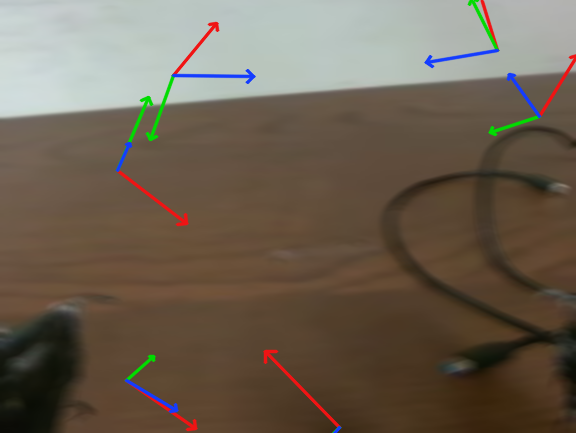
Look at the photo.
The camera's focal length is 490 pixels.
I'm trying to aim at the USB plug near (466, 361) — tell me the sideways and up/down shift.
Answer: For the TCP to aim directly at the USB plug near (466, 361), the required in-plane correction is 3.6 inches right and 5.7 inches down.
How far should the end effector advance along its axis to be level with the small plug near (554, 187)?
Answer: The approach-axis offset between the TCP and the small plug near (554, 187) is 12.0 inches.
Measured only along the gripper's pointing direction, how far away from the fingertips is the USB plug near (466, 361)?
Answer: For the fingertips to be even with the USB plug near (466, 361), the arm must advance 5.7 inches.
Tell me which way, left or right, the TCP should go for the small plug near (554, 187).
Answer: For alignment with the small plug near (554, 187), the direction of travel is right.
